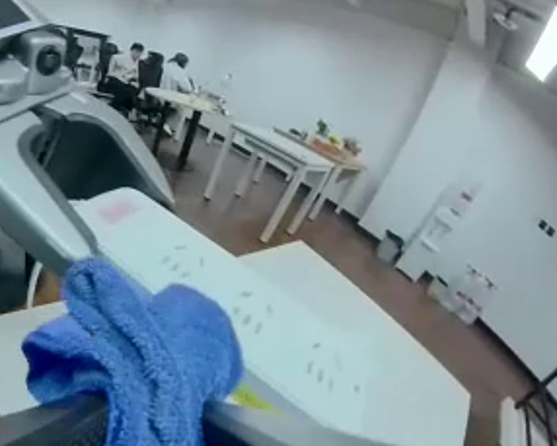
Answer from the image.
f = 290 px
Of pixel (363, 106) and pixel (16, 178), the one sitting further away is pixel (363, 106).
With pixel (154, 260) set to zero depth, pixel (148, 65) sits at 3.3 m.
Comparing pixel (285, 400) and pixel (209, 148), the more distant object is pixel (209, 148).
